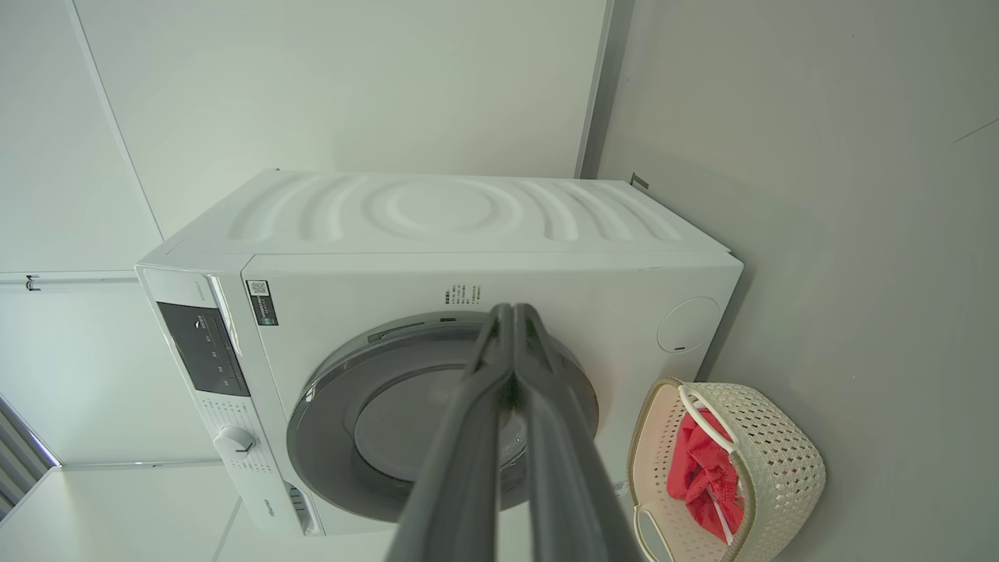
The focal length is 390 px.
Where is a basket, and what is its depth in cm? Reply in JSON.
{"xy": [775, 457], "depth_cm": 43.8}
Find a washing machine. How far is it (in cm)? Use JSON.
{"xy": [324, 287], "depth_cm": 45.8}
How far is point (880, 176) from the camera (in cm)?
40.2
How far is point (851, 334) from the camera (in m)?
0.425
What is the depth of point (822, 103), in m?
0.453
